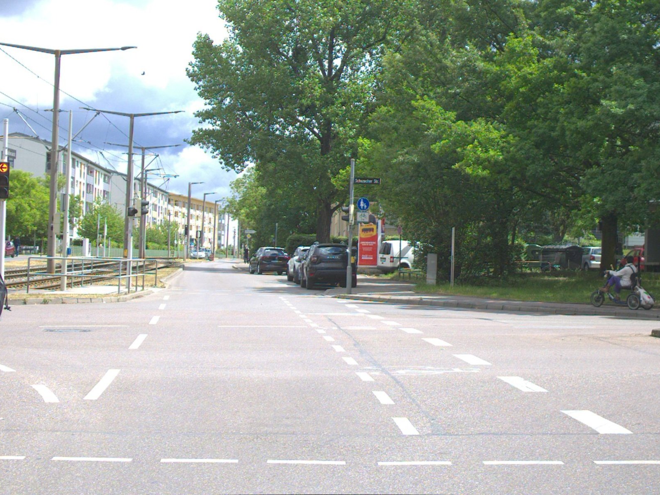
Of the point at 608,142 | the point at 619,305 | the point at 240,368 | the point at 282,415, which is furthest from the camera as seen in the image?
the point at 608,142

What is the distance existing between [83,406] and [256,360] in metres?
5.14

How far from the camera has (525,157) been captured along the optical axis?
136 ft

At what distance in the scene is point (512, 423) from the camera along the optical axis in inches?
449

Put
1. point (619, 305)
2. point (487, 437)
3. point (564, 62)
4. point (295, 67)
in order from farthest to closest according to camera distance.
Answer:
point (295, 67), point (564, 62), point (619, 305), point (487, 437)

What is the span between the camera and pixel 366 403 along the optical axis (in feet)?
41.5

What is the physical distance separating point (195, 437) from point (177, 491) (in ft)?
6.37

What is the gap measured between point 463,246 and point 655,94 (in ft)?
41.8

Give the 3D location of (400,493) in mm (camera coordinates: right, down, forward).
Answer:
(416, 1434, 8309)

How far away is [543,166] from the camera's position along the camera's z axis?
134ft

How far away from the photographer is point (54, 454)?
369 inches

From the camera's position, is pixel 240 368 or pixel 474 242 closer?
pixel 240 368

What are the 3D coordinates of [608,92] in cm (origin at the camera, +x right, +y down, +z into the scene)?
(782, -433, 3973)

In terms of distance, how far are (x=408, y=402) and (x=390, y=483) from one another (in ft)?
13.8

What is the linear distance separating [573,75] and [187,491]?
119 feet

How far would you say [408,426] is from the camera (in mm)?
11084

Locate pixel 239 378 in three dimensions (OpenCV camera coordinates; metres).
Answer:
(-0.93, 1.35, 14.61)

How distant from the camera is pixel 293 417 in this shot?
1158 centimetres

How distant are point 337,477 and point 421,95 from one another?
4222 cm

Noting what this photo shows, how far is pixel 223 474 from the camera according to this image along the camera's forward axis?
8.77 m

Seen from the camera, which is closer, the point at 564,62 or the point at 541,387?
the point at 541,387

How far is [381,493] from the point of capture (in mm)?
8215

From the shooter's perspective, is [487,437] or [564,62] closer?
[487,437]
